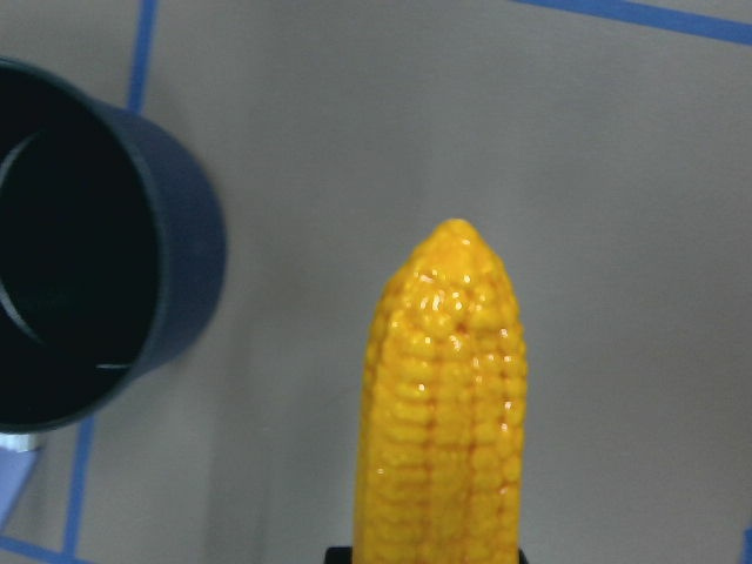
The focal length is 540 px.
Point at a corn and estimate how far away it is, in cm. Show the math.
Location: (447, 398)
Edge pixels: (362, 389), (526, 397)
Size in the image = √((526 - 362)² + (397 - 389)²) = 164 px
True size ≈ 3.7 cm
Distance from the camera = focal length · true size / size in the image = 540 · 3.7 / 164 = 12.2 cm
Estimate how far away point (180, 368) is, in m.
0.339
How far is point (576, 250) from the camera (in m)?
0.302
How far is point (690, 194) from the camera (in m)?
0.291
